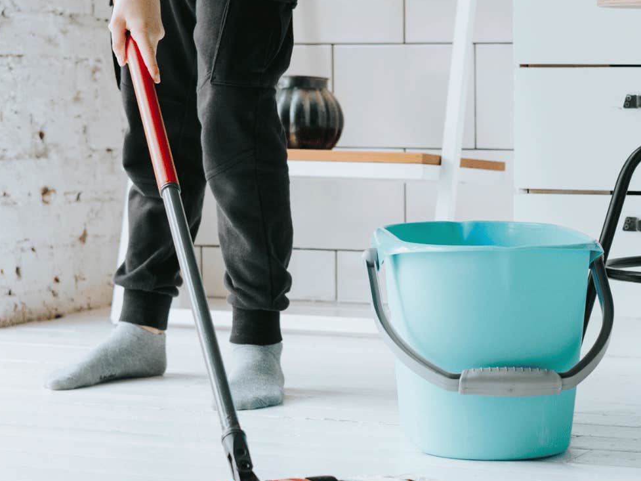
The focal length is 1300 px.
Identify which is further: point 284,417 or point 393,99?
point 393,99

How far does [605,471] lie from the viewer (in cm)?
148

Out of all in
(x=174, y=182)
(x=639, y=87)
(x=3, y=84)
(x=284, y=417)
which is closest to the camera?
(x=174, y=182)

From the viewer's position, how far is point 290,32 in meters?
1.87

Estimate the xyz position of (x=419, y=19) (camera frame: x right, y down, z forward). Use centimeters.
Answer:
(21, -48, 279)

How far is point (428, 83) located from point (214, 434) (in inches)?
52.4

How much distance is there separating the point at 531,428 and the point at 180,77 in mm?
760

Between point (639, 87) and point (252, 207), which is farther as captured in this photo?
point (639, 87)

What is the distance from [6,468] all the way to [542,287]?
651mm

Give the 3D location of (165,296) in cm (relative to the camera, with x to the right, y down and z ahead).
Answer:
(-24, 9, 200)

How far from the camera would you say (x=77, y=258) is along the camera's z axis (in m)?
2.87

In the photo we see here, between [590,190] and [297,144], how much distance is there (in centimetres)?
61

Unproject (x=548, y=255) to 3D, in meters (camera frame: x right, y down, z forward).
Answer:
(0.26, 0.02, 1.48)

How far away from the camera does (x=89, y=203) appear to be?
2898 millimetres

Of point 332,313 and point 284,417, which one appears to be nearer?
point 284,417

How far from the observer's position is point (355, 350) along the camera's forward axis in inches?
92.0

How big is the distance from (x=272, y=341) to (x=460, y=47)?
79 centimetres

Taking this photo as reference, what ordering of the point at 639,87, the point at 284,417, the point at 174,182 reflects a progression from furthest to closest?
the point at 639,87 → the point at 284,417 → the point at 174,182

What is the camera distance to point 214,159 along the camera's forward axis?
1799mm

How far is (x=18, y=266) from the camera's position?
2.70m

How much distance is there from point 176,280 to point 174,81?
1.02 feet

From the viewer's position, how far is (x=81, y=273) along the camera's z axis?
2878 mm

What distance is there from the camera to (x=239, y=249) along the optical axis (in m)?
1.82
